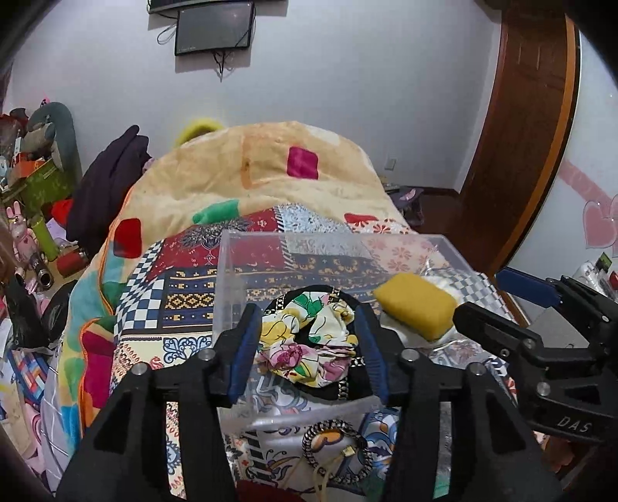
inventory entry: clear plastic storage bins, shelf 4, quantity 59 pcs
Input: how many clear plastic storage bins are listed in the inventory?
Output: 59 pcs
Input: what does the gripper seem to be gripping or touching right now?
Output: the floral scrunchie
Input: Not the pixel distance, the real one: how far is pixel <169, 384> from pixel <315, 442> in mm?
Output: 139 millimeters
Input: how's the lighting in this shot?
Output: fairly even indoor light, darker at the corners
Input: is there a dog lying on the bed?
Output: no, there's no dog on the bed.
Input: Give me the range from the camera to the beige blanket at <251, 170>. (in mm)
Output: 538 millimeters from the camera.
